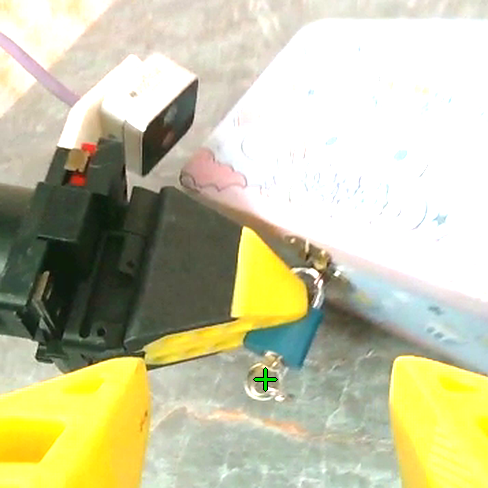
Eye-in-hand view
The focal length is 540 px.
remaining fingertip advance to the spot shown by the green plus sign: 124 mm.
